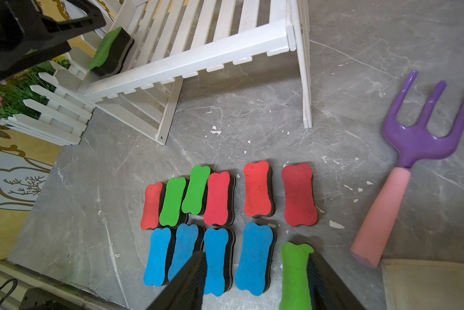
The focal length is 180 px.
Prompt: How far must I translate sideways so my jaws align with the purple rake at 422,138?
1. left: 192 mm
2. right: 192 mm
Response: 2.

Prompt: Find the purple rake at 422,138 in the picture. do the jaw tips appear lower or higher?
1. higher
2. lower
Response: 2.

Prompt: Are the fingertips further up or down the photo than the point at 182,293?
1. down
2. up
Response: 2.

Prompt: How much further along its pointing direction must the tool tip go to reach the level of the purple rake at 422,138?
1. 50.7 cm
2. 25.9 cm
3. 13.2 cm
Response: 3.

